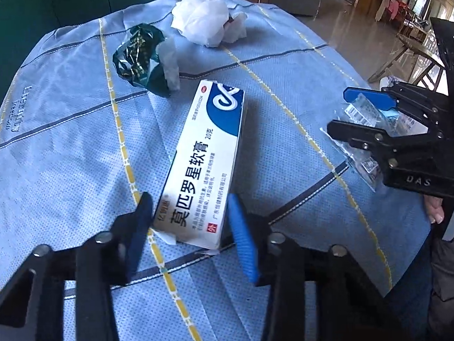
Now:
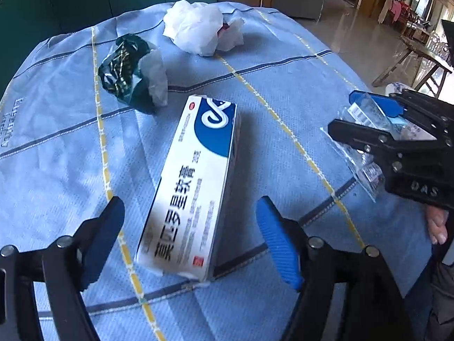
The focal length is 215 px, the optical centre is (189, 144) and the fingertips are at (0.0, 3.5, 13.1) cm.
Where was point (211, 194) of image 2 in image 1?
[223, 168]
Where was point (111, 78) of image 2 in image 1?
[126, 64]
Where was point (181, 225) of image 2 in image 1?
[196, 194]
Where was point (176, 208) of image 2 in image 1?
[191, 179]
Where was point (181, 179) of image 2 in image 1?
[195, 153]
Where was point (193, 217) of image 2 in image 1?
[207, 187]
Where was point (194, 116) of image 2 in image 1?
[206, 98]
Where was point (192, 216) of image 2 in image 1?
[206, 186]
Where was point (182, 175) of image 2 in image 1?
[196, 149]
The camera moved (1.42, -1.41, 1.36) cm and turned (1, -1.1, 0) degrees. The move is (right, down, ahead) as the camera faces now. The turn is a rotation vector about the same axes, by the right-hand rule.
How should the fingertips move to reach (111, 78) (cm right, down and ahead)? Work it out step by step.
Same point in image 1: (126, 64)
Lens distortion: small
Corrected for the turn = (126, 64) rotated by (-1, 1.1, 0) degrees = (131, 69)
Parallax in x = 131 − 111 = 20 px
Pixels from centre = 131 − 189 = -58 px
Depth = (focal length × move right − pixels from centre × move ahead) ÷ parallax = (215 × 1.42 − (-58) × 1.36) ÷ 20 = (305.3 − (-78.88)) ÷ 20 = 384.18 ÷ 20 = 19.2 cm
Right of the camera ≈ -7.5 cm
Down from the camera ≈ -6.3 cm
From the fingertips = (right, down, depth) − fingertips = (-7.5, -6.3, 19.2) − (0.0, 3.5, 13.1) = (-7.5, -9.8, 6.1) cm
Would the fingertips close on that exact spot? no
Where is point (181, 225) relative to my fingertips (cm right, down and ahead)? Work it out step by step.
Same point in image 1: (196, 194)
Lens distortion: too large to triangulate
Depth ≈ 11.2 cm
Right of the camera ≈ -0.4 cm
Down from the camera ≈ 4.5 cm
From the fingertips = (right, down, depth) − fingertips = (-0.4, 4.5, 11.2) − (0.0, 3.5, 13.1) = (-0.4, 1.0, -1.9) cm
Would the fingertips close on that exact spot? yes
